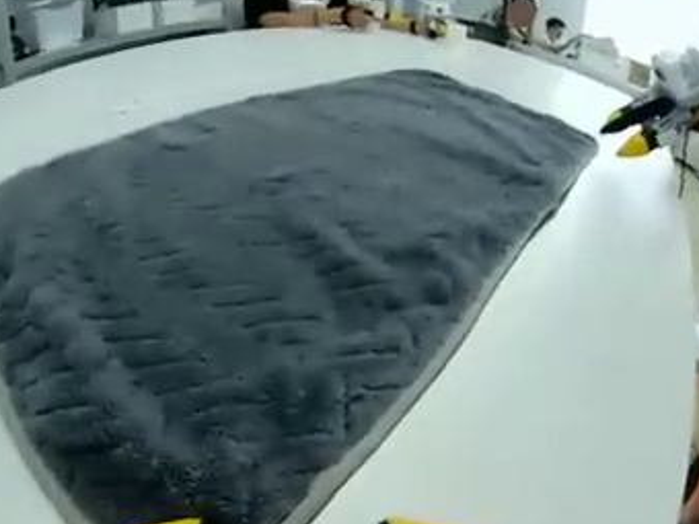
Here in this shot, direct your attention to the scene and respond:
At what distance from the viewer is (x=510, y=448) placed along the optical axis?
5.78 inches

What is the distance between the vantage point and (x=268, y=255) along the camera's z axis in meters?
0.21

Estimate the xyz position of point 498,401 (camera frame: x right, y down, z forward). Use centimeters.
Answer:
(6.2, 5.5, 16.5)

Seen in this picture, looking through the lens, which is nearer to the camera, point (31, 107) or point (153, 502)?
point (153, 502)

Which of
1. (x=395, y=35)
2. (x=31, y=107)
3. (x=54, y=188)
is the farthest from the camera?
(x=395, y=35)

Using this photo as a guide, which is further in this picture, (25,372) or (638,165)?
(638,165)

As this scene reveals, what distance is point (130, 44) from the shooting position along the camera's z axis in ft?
6.94

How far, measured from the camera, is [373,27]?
1.32m

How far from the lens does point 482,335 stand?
0.641 ft

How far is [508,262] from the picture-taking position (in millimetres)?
248

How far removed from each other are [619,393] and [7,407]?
0.27 meters

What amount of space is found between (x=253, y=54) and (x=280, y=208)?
62.3cm

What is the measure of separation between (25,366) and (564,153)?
1.723 feet

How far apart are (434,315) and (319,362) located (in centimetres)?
6.2

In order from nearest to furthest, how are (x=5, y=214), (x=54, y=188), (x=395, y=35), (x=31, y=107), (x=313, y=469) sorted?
(x=313, y=469) < (x=5, y=214) < (x=54, y=188) < (x=31, y=107) < (x=395, y=35)

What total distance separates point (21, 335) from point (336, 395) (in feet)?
0.46

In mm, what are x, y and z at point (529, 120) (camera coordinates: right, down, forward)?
(252, -203, 550)

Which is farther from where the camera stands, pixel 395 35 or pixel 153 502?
pixel 395 35

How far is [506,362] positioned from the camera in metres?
0.18

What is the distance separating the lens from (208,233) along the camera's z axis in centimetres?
22.7

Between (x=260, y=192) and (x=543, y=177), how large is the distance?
25.8 centimetres

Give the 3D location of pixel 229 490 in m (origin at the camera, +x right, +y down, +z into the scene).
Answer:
(-0.036, 0.070, 0.117)

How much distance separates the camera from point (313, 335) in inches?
6.86
